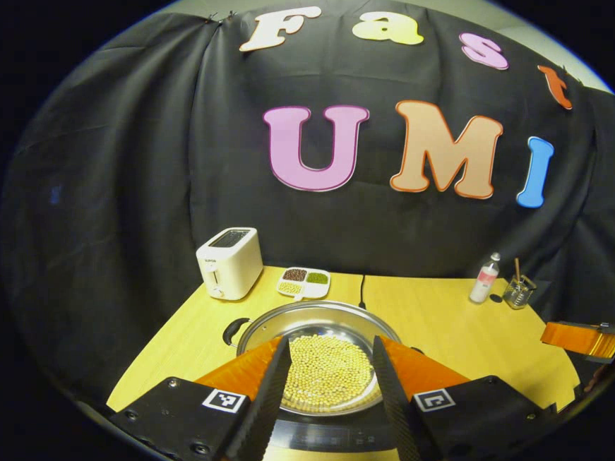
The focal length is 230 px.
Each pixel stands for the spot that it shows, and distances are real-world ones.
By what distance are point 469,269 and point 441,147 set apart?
0.49 m

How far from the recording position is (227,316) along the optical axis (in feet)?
1.70

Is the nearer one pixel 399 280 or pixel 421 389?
pixel 421 389

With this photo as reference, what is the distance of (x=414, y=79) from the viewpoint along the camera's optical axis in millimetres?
436

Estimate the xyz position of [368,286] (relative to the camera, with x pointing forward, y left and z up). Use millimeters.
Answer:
(652, -186, -194)

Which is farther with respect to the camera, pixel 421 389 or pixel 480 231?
pixel 480 231

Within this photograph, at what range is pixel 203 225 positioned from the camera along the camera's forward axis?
736mm

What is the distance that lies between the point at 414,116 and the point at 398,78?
0.14 metres

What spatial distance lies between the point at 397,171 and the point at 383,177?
45 mm

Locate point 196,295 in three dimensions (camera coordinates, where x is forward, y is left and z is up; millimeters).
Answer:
(596, 338, -213)

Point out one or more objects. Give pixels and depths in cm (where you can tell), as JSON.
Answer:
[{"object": "wire holder", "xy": [517, 291]}, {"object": "small bottle", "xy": [484, 278], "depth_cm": 48.3}, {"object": "black induction cooktop", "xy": [337, 435]}, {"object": "white toaster", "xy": [229, 262], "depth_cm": 51.8}, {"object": "wooden table", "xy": [443, 329], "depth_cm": 44.3}, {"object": "steel pot", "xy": [320, 320]}]

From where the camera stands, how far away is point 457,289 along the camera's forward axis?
1.970ft

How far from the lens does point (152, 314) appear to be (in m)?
0.59

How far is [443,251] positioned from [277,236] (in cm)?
54.2

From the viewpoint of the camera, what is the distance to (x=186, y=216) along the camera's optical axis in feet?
2.22

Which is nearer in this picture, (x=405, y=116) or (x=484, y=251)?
(x=405, y=116)

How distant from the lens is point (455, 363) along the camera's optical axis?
32.8 centimetres

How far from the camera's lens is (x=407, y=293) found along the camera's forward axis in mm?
609
